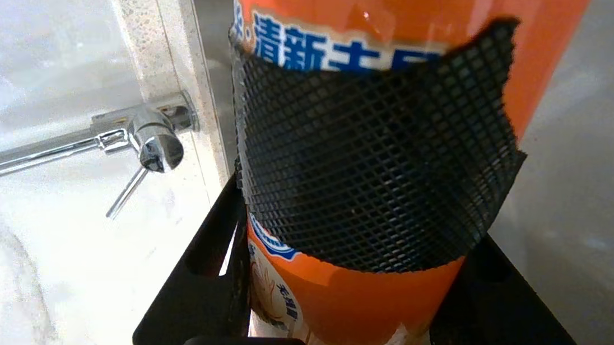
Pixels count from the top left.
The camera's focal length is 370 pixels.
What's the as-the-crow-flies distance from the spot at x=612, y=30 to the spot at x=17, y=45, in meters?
~0.516 m
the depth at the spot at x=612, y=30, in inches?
~11.0 in
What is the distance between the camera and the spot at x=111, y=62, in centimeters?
~40.3 cm
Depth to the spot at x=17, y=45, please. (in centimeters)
~35.1 cm
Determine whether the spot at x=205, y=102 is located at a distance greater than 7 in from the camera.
Yes
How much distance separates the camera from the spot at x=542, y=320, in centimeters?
~7.9 cm
